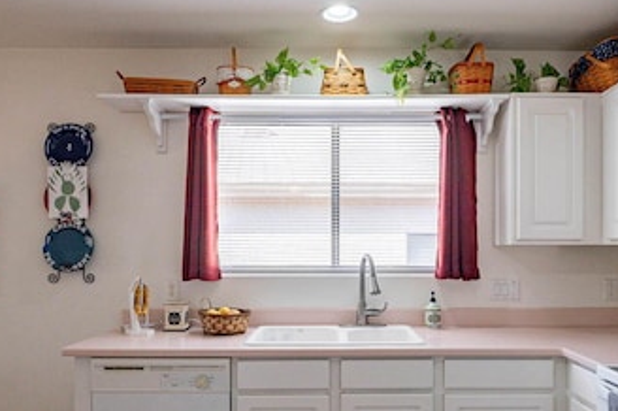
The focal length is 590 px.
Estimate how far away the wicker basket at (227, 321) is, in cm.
284.0
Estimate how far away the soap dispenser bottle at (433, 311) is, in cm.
308.6
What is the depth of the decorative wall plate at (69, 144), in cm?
311.1
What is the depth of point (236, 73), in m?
2.951
